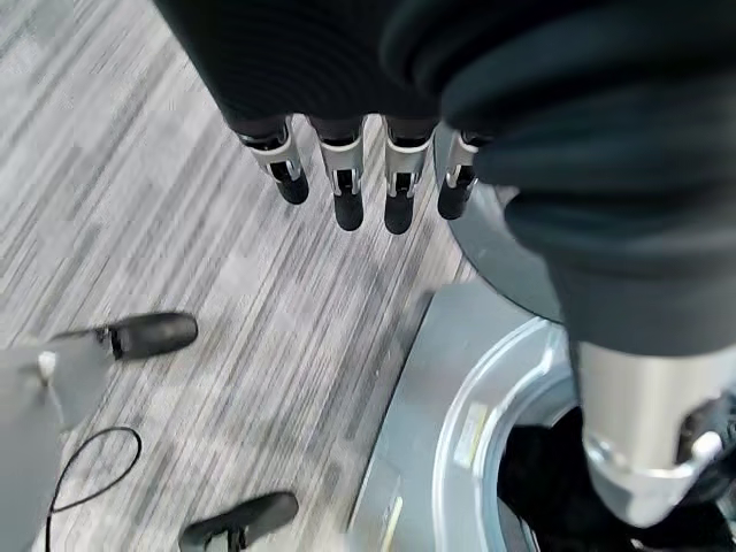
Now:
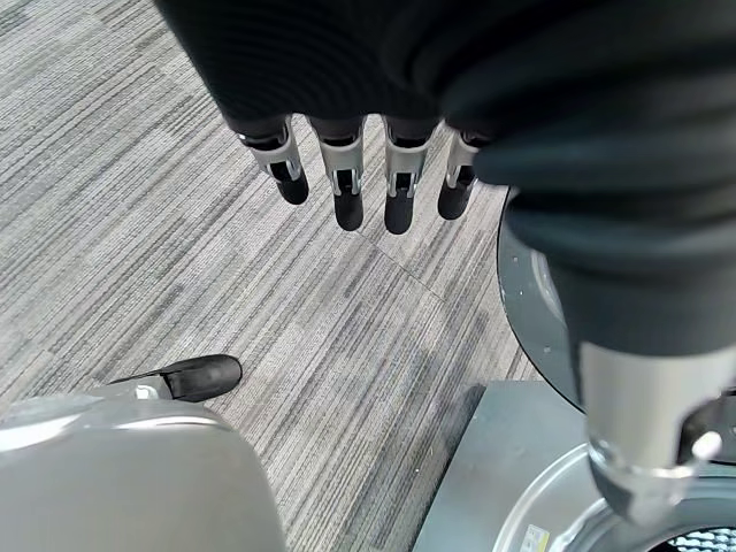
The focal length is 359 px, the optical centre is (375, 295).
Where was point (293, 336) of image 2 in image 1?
[237, 265]
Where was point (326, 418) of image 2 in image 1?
[285, 340]
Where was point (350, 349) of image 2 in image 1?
[299, 271]
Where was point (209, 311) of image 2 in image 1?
[137, 249]
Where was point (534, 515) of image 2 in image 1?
[475, 394]
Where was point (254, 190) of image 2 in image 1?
[157, 103]
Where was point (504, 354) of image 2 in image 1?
[451, 258]
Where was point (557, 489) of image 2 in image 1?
[494, 372]
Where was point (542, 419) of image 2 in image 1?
[483, 314]
